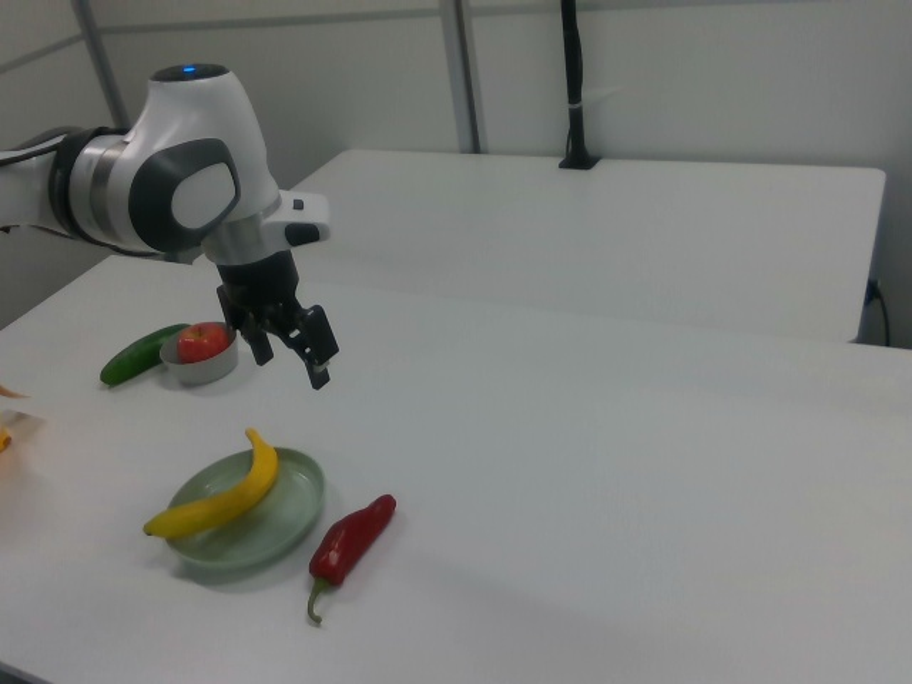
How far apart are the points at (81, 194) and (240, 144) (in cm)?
14.1
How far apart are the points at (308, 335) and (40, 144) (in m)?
0.30
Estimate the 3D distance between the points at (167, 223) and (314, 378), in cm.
26.8
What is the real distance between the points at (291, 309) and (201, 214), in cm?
17.8
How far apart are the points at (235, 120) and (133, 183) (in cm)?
11.7
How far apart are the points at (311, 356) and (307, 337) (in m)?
0.03
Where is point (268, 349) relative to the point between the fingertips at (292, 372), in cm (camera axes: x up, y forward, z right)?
2.5, 2.1, -3.2
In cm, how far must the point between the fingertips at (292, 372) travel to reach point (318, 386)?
5.0
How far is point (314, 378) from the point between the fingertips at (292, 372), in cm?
5.3
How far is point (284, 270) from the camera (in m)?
0.87
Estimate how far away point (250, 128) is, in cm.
78.3
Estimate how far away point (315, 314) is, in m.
0.88
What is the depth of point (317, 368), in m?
0.92
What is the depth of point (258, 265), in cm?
85.1
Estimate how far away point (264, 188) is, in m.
0.82
